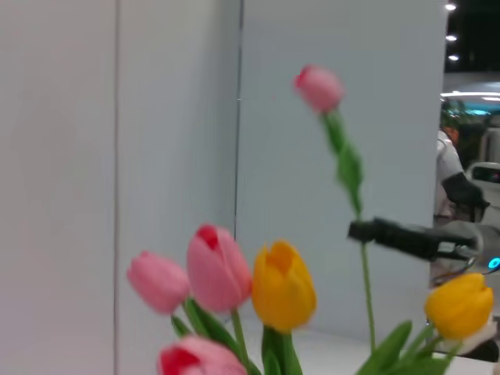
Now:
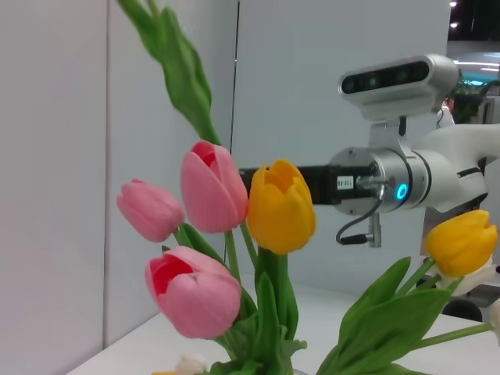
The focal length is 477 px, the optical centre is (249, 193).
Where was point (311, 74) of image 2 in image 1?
[312, 122]
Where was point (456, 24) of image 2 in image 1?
[457, 58]
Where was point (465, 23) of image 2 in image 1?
[465, 56]
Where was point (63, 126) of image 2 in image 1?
[75, 189]
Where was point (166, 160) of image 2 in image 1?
[174, 212]
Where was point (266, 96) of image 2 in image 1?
[270, 144]
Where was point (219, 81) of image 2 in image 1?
[223, 132]
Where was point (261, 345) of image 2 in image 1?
out of view
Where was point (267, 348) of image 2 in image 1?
out of view
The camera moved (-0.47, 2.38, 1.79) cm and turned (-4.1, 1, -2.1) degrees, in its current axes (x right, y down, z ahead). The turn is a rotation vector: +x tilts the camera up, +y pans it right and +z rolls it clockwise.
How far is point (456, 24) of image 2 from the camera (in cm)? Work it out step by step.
Match in image 1: (457, 58)
Lens distortion: small
Without the rotation = (457, 58) rotated by (4.1, -1, 2.1) degrees = (457, 29)
Shift in y = 29 − 24 = 5 px, too small to triangulate
Depth ≈ 454.6 cm
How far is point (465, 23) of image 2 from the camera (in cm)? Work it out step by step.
Match in image 1: (465, 56)
Lens distortion: small
Without the rotation = (465, 56) rotated by (4.1, -1, 2.1) degrees = (465, 28)
Shift in y = 28 − 23 = 5 px, too small to triangulate
Depth ≈ 452.5 cm
